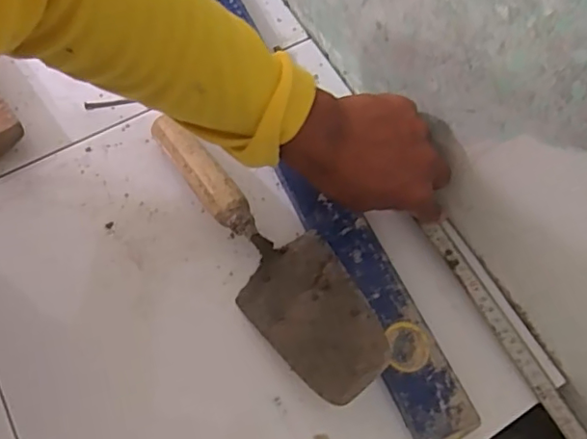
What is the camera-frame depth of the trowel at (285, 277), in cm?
46.2
